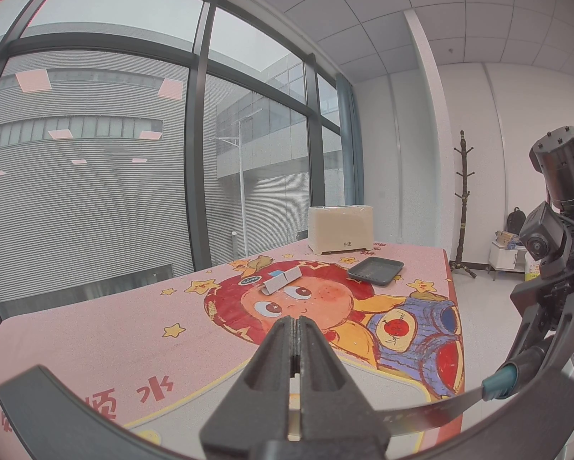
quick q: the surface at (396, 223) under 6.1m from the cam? yep
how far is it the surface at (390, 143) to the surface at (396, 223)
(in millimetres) about 1203mm
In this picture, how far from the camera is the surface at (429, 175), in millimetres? about 2080mm
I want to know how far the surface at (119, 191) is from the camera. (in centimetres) about 80.3cm
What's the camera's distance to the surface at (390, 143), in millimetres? about 2363mm
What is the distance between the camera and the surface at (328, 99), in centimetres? about 234.4cm
